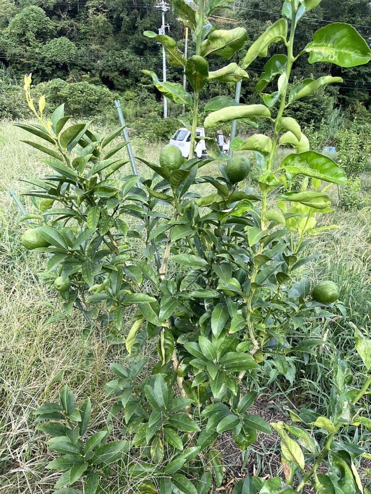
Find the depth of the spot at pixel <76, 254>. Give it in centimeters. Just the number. 95.9
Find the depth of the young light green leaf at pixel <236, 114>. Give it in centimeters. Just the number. 75.1
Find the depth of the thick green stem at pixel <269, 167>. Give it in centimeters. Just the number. 78.2
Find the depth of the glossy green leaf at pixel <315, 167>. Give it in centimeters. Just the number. 70.0
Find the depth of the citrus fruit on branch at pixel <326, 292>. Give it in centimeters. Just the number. 96.0
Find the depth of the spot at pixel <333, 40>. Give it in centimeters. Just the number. 68.7
